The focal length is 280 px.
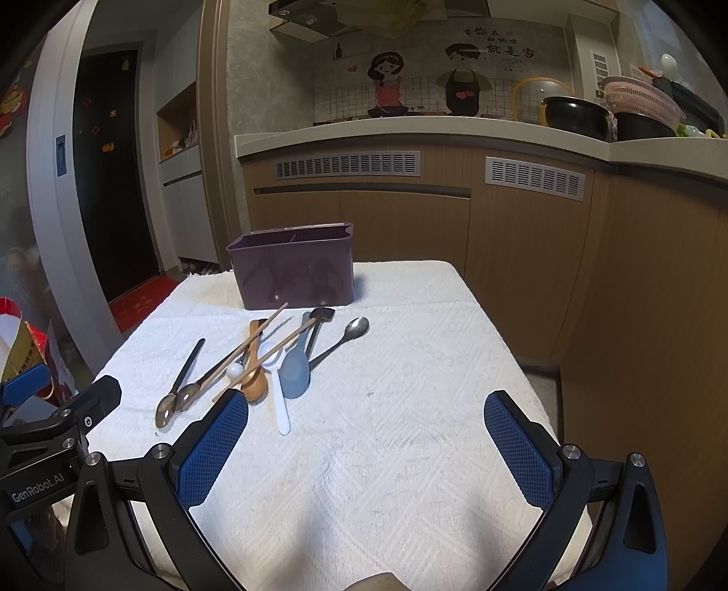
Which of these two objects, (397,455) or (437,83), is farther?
(437,83)

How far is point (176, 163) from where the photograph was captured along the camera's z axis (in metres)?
1.48

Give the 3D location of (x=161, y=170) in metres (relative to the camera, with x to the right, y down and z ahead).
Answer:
(-1.631, -1.104, 1.601)

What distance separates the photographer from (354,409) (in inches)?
10.09

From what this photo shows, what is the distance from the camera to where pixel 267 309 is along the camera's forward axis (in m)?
0.42

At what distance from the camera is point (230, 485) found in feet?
0.59

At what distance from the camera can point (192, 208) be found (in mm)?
1609

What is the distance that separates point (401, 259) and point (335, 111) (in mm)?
1051

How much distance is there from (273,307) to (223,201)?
881 millimetres

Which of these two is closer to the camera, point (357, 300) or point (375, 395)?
point (375, 395)

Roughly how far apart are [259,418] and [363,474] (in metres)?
0.12

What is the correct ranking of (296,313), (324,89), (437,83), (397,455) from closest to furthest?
(397,455), (296,313), (437,83), (324,89)

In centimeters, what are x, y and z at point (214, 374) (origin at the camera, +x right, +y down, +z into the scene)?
(-17.5, 7.7, 28.7)

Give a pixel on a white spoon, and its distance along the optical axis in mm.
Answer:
(278, 391), 276 mm

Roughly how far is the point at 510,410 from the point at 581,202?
79.1 centimetres

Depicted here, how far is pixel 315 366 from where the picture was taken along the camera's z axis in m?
0.31

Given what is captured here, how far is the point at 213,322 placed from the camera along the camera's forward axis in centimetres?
39.5

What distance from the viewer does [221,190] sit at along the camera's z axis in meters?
1.00
